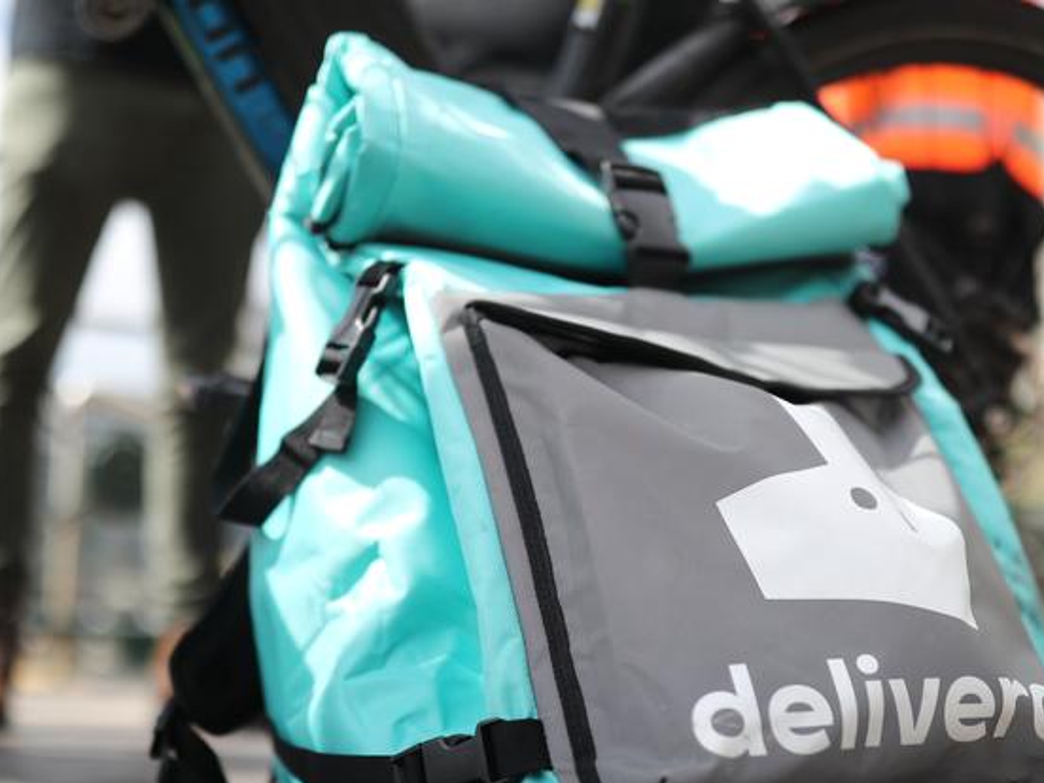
Of the black buckle at (645, 224) and the gray bag panel at (740, 623), the one farther from the camera is the black buckle.
Relative to the camera, the teal delivery bag sits at a depth of one hundred nineteen centimetres.
Comparing the spot at pixel (365, 354) and the spot at pixel (42, 292), the more distant object is the spot at pixel (42, 292).
Between the spot at pixel (365, 354) and the teal delivery bag at (623, 526), the distance is nineteen centimetres.
Between the spot at pixel (562, 434) and the spot at pixel (95, 129), the more distant from the lens is the spot at pixel (95, 129).
